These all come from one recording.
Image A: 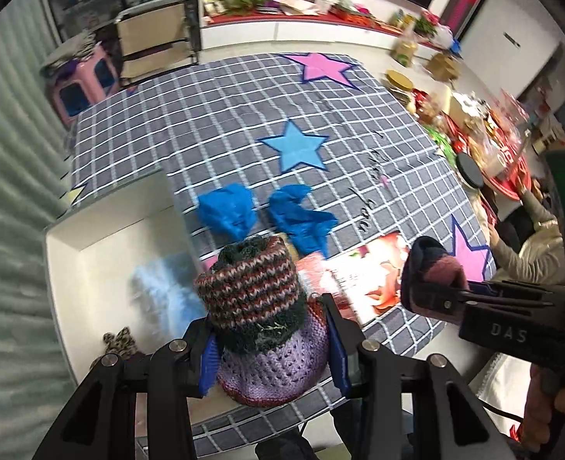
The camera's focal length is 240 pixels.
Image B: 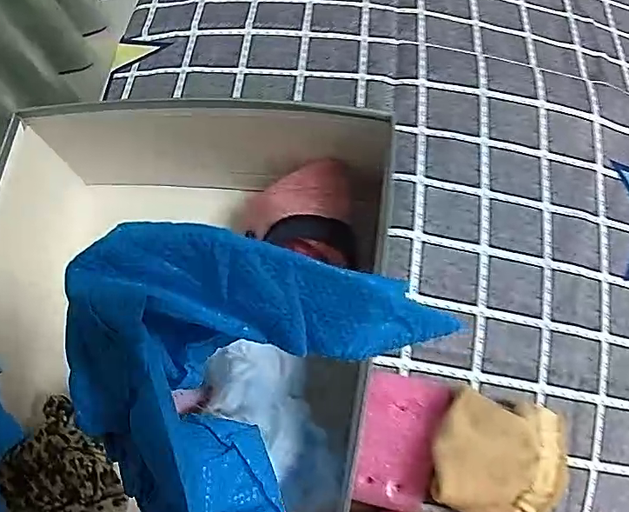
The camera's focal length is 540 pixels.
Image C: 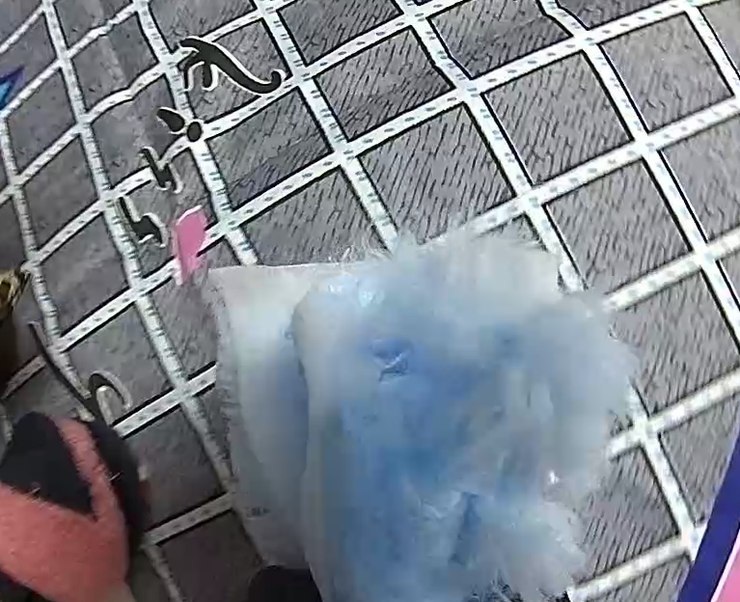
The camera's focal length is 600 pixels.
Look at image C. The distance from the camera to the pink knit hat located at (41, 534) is 15 centimetres.
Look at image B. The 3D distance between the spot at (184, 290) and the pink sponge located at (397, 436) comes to 20 centimetres.
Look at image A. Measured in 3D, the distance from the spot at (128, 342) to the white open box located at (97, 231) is 17 centimetres.
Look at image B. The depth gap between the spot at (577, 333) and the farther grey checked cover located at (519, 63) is 7 centimetres.
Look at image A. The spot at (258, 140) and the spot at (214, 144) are 8 centimetres apart.
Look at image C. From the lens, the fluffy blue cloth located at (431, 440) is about 8 centimetres away.
